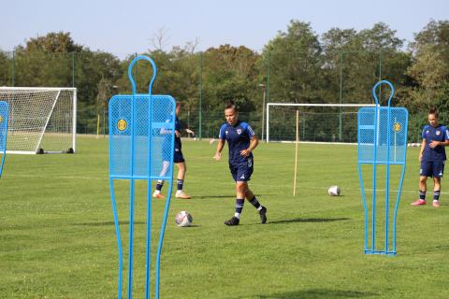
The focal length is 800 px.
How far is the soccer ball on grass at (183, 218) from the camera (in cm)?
1338.3
